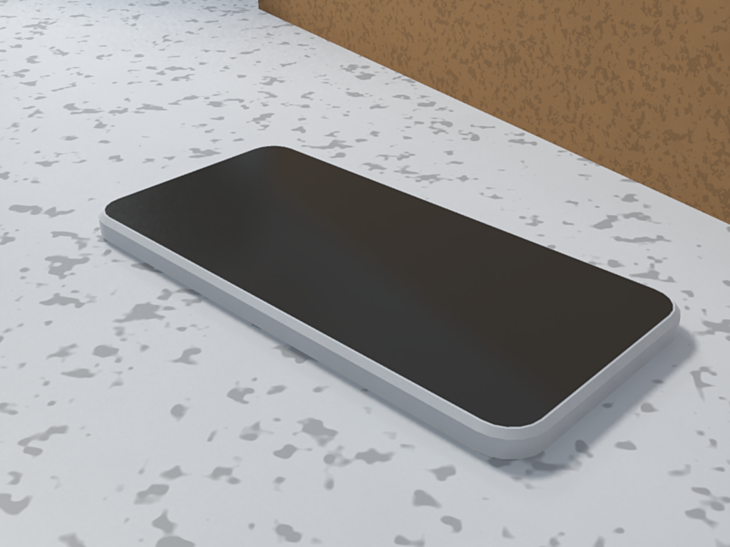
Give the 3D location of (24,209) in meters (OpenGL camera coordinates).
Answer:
(-0.104, 0.020, -0.285)

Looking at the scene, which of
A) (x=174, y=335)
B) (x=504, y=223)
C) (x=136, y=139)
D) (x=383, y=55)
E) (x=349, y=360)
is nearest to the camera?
(x=349, y=360)

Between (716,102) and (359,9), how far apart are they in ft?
0.625

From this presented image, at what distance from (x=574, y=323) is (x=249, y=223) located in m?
0.095

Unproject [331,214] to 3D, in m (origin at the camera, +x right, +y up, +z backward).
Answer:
(-0.009, 0.017, -0.263)

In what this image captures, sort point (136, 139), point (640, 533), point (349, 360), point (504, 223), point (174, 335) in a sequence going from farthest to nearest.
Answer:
point (136, 139), point (504, 223), point (174, 335), point (349, 360), point (640, 533)

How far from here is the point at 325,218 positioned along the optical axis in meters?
0.261

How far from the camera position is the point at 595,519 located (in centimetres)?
17.2

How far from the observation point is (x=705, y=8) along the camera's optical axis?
263mm

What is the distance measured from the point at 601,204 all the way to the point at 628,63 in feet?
0.150

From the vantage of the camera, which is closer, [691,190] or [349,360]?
[349,360]

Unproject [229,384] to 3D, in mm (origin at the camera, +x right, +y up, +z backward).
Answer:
(-30, -25, -208)

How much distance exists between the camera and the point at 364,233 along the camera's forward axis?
253 mm

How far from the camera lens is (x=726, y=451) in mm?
188

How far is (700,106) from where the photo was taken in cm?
27.3

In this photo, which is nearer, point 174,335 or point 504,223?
point 174,335

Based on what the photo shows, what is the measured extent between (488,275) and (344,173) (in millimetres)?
73

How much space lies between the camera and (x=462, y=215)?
0.863ft

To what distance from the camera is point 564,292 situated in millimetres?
226

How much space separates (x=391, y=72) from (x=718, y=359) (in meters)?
0.225

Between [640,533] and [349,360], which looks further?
[349,360]

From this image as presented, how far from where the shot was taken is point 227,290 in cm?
23.0

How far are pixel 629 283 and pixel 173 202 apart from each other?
129 mm
